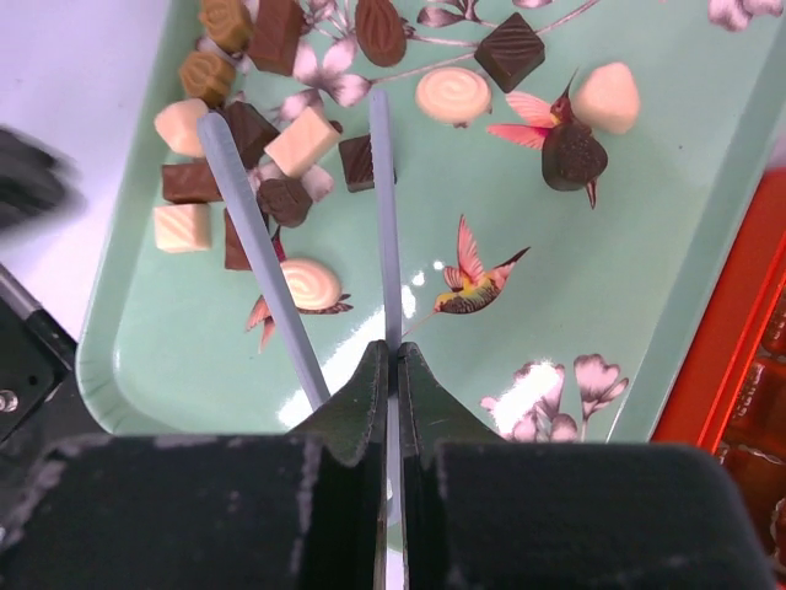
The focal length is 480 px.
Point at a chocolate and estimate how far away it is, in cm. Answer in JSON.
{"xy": [511, 52], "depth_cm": 23.1}
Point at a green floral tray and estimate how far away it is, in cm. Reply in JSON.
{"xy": [571, 350], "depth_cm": 25.4}
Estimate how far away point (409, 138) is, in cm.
25.4
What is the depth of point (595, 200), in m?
0.25
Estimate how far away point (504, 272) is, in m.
0.26
